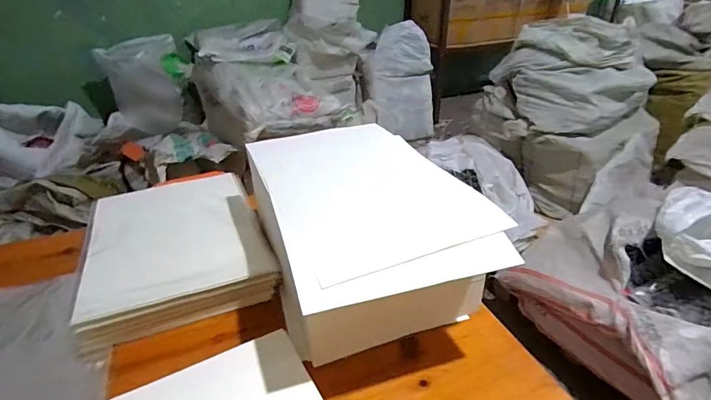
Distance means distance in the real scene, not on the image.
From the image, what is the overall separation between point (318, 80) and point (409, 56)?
2.338ft

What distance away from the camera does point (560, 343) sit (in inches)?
52.99

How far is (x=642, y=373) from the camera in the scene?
105.9 centimetres

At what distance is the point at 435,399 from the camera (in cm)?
50.8

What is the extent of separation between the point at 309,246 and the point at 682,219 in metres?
1.162

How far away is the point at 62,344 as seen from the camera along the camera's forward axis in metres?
0.666

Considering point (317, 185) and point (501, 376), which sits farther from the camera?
point (317, 185)

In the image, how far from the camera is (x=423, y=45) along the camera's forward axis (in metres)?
2.650

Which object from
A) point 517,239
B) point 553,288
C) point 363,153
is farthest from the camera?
point 517,239

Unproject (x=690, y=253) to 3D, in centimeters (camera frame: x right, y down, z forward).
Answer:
(91.9, 14.7, 113.0)

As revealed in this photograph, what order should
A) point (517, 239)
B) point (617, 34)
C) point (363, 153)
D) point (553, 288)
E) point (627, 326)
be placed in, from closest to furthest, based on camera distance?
point (363, 153)
point (627, 326)
point (553, 288)
point (517, 239)
point (617, 34)

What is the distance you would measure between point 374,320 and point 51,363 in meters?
0.511

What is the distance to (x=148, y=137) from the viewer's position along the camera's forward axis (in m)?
1.980

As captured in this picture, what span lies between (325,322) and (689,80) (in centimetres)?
246.1

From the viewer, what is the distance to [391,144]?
0.759 meters

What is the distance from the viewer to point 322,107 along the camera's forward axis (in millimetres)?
1865

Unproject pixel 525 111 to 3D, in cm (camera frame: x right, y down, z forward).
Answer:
(78.3, -40.7, 190.2)

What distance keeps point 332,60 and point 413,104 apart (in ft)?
2.013

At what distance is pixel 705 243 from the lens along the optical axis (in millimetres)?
1168

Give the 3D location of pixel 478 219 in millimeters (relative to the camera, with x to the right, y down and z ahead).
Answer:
(160, 26, 536)

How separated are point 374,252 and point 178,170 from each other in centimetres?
142.7

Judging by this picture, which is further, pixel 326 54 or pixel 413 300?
pixel 326 54

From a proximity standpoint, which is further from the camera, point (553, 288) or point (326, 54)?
point (326, 54)
